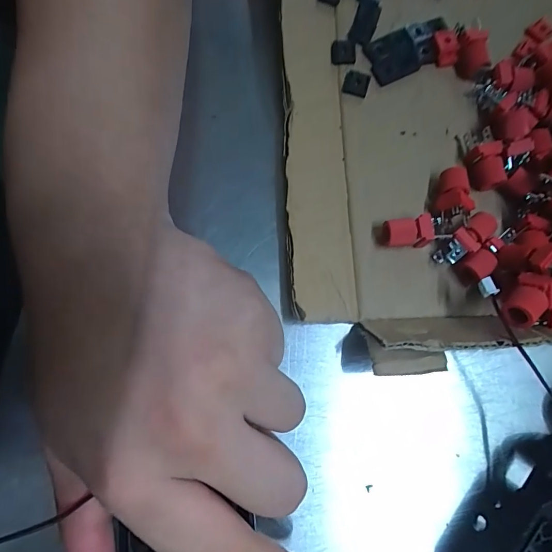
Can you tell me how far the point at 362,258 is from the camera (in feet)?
0.651

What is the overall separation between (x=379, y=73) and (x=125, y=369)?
8.22 inches

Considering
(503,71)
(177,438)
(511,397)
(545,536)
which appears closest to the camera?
(177,438)

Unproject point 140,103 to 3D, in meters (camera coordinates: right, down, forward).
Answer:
(-0.065, -0.082, 0.179)

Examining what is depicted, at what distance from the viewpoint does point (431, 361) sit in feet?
0.541

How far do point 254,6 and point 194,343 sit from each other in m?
0.258

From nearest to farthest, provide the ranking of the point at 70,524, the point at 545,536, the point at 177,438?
the point at 177,438, the point at 70,524, the point at 545,536

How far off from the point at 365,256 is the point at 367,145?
0.212 ft

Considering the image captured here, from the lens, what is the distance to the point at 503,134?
200mm

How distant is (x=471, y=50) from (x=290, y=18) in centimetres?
10.6

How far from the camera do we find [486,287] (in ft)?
0.560

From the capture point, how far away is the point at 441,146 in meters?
0.213

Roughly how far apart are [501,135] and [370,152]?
6.9 cm

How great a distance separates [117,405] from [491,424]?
0.568ft

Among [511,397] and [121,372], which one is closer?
[121,372]

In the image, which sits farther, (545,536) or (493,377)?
(493,377)

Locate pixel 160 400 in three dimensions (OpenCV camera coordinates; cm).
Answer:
(-3.3, 3.6, 10.7)

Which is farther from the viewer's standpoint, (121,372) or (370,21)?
(370,21)

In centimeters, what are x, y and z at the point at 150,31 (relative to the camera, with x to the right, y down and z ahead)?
(-3.6, -6.9, 10.6)

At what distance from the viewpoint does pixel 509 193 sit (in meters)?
0.205

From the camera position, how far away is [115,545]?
132 mm

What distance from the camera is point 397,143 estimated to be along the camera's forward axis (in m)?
0.214

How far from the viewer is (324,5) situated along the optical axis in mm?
225
